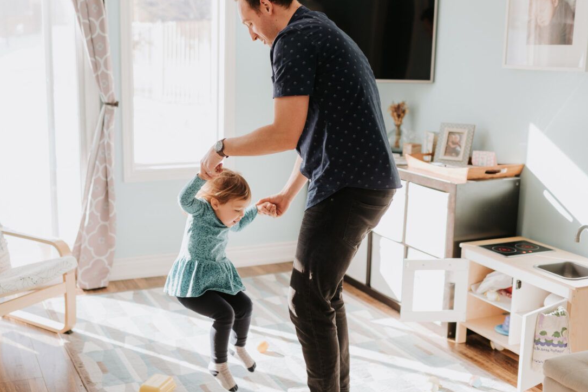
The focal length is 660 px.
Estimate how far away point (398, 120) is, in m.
3.834
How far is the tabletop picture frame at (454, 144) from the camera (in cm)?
341.2
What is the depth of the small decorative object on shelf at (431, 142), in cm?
360.0
